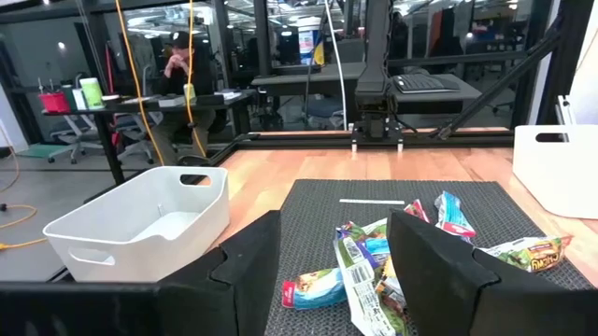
Tell me if the surface at (154, 61) is nearer to the camera than 7 feet.
No

Checking: how far is the surface at (113, 213) from the surface at (348, 321)? No need to be exact. Spell it out.
One foot

Between the surface at (488, 16) and the surface at (28, 64), how far is it? No need to be exact. Spell it out.
Sixteen feet

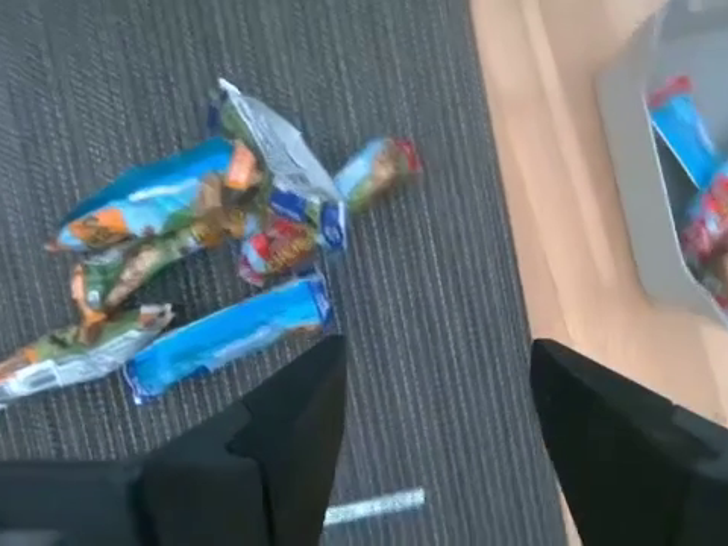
Tell me if the surface at (65, 367) is nearer to the camera than 3 feet.
Yes

